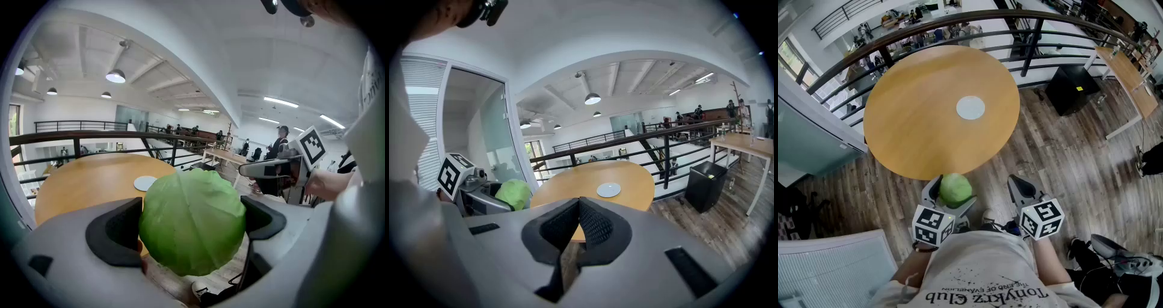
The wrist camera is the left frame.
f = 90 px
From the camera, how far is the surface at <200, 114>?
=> 6.942 m
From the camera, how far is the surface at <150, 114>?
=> 6.846 m
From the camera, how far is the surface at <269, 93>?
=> 2.751 m
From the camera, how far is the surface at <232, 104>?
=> 3.558 m
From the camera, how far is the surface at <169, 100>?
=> 6.836 m
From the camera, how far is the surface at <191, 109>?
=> 6.774 m
